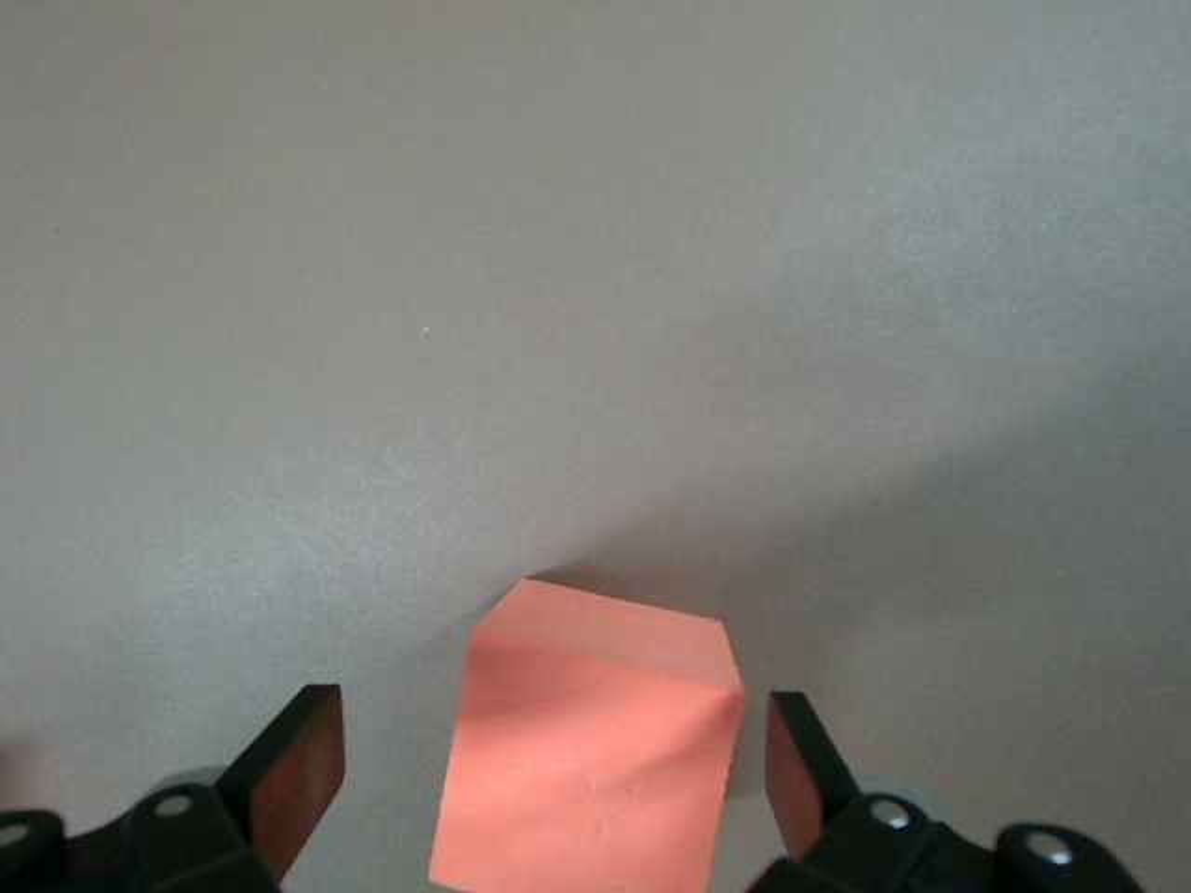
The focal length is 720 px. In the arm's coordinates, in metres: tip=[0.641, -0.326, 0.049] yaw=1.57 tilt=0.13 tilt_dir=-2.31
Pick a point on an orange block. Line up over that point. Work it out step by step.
Orange block: pixel (598, 724)
Where the gripper would land: (556, 727)
Gap right in the picture: about 0.010 m
Gap up in the picture: about 0.003 m
Picture right, in the arm's axes = (cos(yaw), sin(yaw)) = (cos(1.57), sin(1.57)) = (0.001, 1.000)
Picture up, in the arm's axes = (-sin(yaw), cos(yaw)) = (-1.000, 0.001)
Move = gap right * picture right + gap up * picture up = 0.010 * (0.001, 1.000) + 0.003 * (-1.000, 0.001) = (-0.003, 0.010) m
Goal = tip + move = (0.641, -0.326) + (-0.003, 0.010) = (0.638, -0.316) m
Length of the move = sqrt((-0.003)^2 + 0.010^2) = 0.010 m
Lined up before the move (within 0.02 m)? 0.010 < 0.02, so yes
